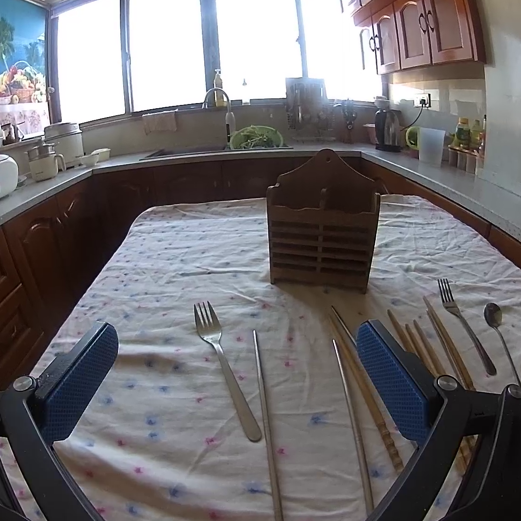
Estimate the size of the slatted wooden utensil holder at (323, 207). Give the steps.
True size: about 18.9 cm
Edge pixels: (315, 283), (328, 149)
Size in the image = sqrt((328 - 315)^2 + (283 - 149)^2) = 135 px
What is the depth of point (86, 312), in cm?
36.3
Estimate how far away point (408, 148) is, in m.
1.366
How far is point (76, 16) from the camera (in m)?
1.588
